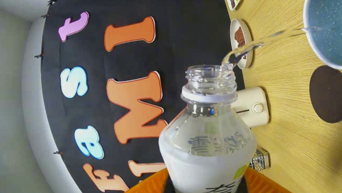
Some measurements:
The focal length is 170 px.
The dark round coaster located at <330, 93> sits 17.3 cm from the camera.
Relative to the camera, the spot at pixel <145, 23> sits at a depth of 81.6 cm.
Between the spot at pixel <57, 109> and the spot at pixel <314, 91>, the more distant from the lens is the spot at pixel <57, 109>.
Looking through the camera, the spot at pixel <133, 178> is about 87.2 cm away.
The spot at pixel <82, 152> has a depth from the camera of 95.3 cm.
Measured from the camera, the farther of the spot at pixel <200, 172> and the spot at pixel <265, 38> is the spot at pixel <265, 38>.
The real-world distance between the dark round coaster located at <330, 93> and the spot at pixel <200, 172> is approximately 23.8 cm.
